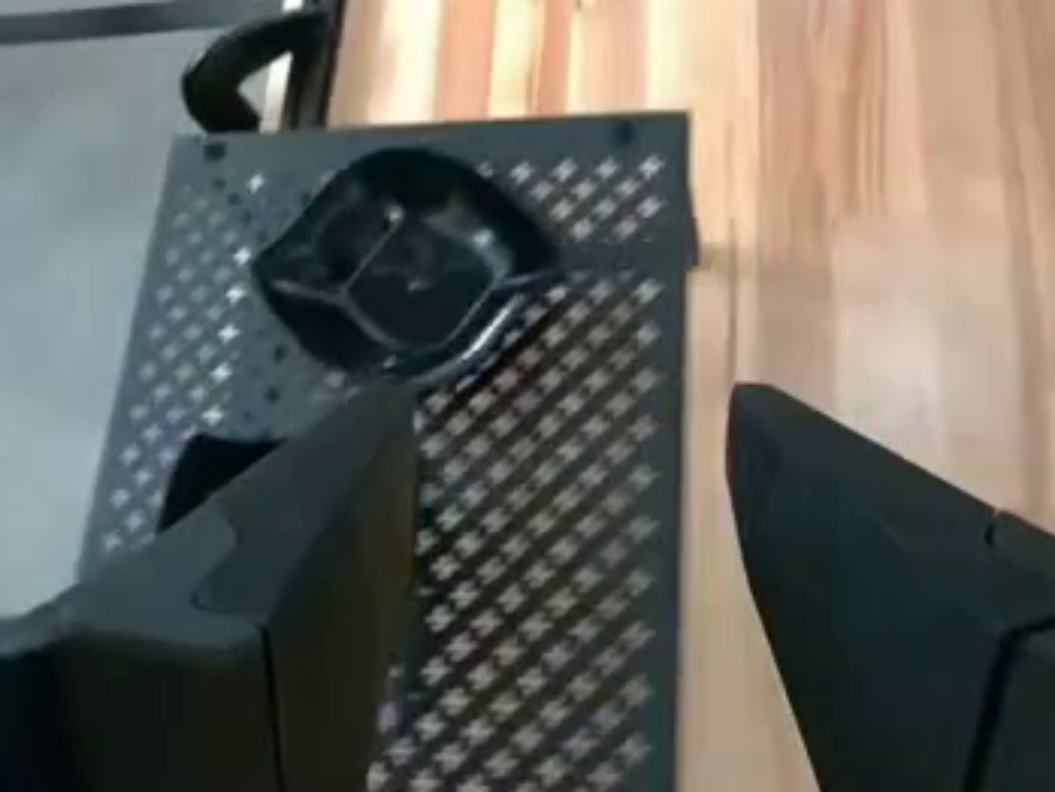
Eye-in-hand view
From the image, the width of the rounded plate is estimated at 85 millimetres.
